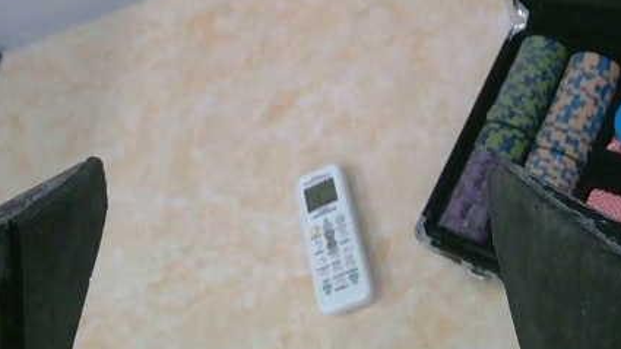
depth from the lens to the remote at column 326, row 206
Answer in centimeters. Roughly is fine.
57 cm
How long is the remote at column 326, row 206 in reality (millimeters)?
130 mm
